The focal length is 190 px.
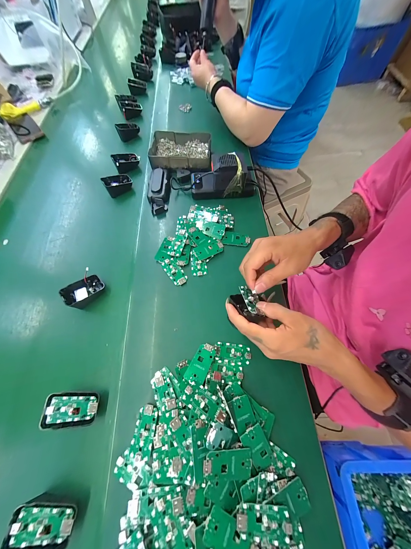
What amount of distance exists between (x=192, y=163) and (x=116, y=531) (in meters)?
0.66

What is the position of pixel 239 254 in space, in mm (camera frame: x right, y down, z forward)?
(75, -43, 408)

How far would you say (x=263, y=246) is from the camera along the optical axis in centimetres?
26.7

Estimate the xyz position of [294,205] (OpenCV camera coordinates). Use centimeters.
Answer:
(41.5, -32.4, 87.8)

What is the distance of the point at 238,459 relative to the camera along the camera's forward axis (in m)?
0.24

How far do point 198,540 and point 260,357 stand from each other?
0.22 metres

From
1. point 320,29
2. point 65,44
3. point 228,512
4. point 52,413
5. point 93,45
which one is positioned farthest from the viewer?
point 93,45

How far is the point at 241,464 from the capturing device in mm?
241

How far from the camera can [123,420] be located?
11.04 inches

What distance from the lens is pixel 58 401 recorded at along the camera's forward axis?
276 mm

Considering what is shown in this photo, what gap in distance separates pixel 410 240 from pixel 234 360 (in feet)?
0.92

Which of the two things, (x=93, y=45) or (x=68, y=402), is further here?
(x=93, y=45)

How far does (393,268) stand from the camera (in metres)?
0.25

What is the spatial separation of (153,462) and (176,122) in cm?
90.6

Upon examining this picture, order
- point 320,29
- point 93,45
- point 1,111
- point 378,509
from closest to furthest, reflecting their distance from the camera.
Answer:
point 320,29 < point 378,509 < point 1,111 < point 93,45

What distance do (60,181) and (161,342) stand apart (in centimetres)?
56.5

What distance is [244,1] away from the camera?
1.00m

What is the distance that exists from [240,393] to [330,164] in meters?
1.99

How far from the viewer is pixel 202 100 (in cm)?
65.0

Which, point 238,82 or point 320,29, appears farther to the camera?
point 238,82

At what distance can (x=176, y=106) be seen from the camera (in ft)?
2.23

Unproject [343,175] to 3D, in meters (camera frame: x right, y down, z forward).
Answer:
(1.109, -0.791, 1.509)

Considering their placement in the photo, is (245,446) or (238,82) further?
(238,82)
